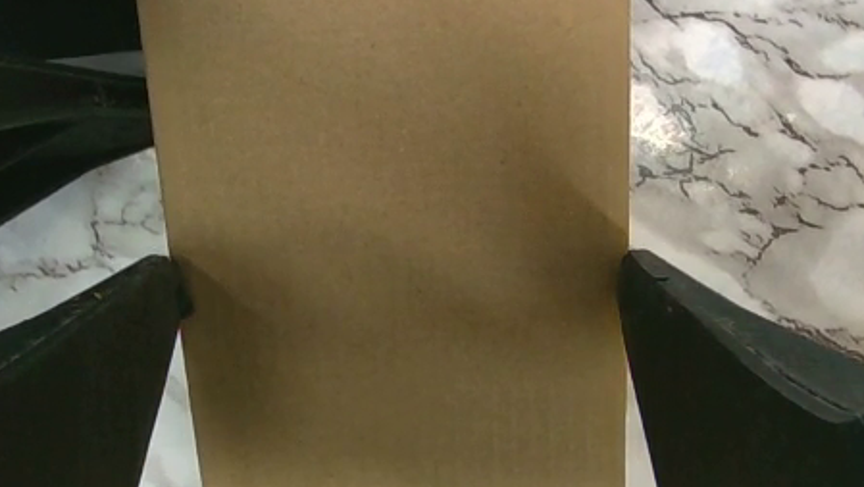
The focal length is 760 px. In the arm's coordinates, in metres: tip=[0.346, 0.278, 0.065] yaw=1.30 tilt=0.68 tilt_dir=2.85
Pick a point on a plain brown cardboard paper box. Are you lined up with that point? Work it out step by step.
Plain brown cardboard paper box: pixel (387, 77)
Spot straight below the gripper: (393, 269)
Offset right in the picture ≈ 0.000 m
Offset up in the picture ≈ 0.037 m
Picture right, in the arm's axes = (cos(yaw), sin(yaw)) = (cos(1.30), sin(1.30)) = (0.267, 0.964)
Picture up, in the arm's axes = (-sin(yaw), cos(yaw)) = (-0.964, 0.267)
Move = offset right × picture right + offset up × picture up = 0.000 × (0.267, 0.964) + 0.037 × (-0.964, 0.267) = (-0.036, 0.010) m
Target = tip + move = (0.346, 0.278) + (-0.036, 0.010) = (0.310, 0.288) m
Distance to move = √((-0.036)² + 0.010²) = 0.037 m
Lined up (within 0.02 m)? 0.037 ≥ 0.02, so no
